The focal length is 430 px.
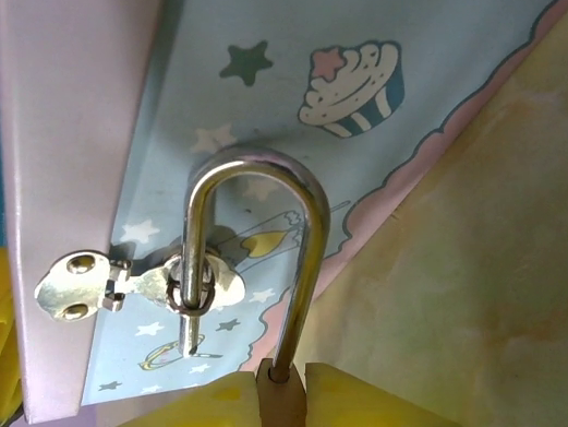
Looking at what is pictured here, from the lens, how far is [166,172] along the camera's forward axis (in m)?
0.077

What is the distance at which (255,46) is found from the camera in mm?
65

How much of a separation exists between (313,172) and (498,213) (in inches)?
1.37

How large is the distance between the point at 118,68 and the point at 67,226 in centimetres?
3.4

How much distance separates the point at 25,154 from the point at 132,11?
1.11 inches

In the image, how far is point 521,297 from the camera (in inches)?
2.80

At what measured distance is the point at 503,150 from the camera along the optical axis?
75 millimetres

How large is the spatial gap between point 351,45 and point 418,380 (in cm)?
6.8

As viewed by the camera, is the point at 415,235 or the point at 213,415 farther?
the point at 415,235

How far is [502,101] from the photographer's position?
0.075 meters

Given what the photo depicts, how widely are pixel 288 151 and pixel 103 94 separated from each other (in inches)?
1.33

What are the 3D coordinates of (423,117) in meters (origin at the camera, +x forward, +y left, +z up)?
(0.082, -0.026, 0.018)

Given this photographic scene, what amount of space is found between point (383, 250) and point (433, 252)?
0.048ft

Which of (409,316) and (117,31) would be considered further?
(409,316)

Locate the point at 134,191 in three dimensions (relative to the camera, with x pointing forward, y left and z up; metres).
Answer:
(0.078, 0.028, 0.004)

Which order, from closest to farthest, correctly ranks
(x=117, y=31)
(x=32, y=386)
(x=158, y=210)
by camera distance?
(x=117, y=31), (x=158, y=210), (x=32, y=386)

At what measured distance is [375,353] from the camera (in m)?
0.101

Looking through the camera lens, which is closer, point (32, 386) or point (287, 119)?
point (287, 119)

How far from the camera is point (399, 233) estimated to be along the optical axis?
0.313 feet

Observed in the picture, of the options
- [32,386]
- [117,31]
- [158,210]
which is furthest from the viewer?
[32,386]

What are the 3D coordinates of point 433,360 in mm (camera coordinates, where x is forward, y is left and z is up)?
(86, -30, -30)

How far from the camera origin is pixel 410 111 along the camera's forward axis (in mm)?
80

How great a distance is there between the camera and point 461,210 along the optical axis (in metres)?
0.082
